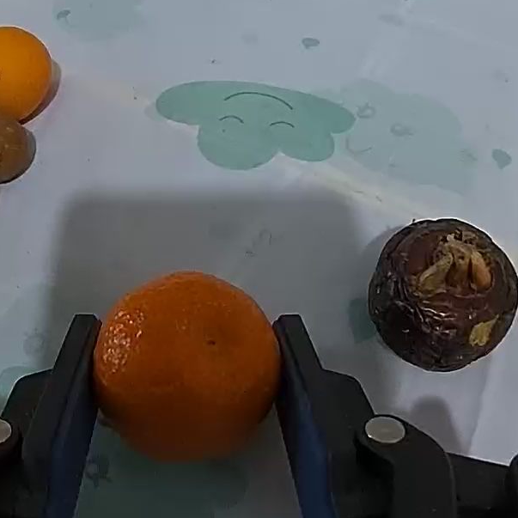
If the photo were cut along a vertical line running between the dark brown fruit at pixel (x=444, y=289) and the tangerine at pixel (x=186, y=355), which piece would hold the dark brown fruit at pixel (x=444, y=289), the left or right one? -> right
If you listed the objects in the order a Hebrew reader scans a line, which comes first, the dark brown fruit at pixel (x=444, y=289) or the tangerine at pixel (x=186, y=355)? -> the dark brown fruit
